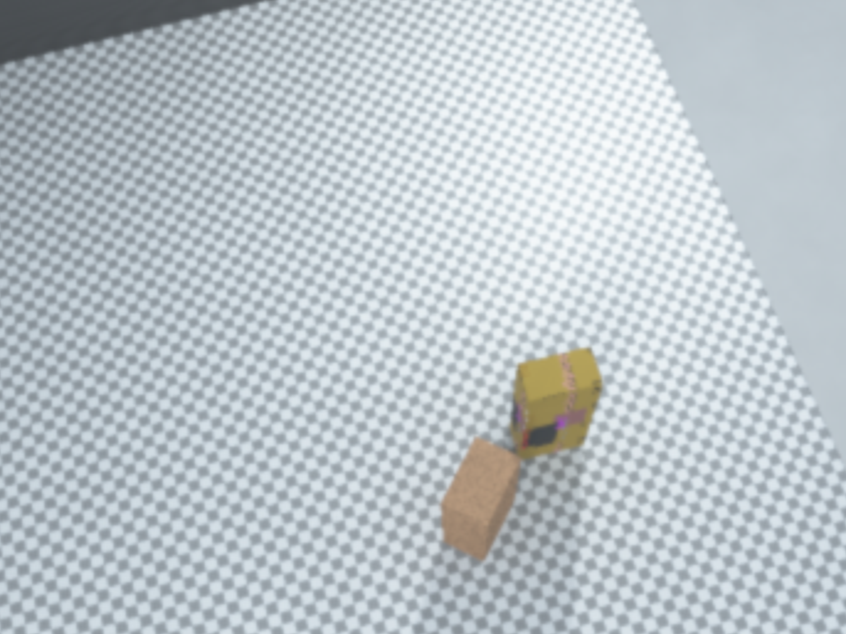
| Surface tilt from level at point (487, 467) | 0 degrees |
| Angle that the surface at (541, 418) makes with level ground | 90 degrees |
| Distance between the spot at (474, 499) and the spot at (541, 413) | 95 mm |
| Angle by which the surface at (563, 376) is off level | 0 degrees |
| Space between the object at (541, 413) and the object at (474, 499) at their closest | 36 mm |
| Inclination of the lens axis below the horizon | 65 degrees |
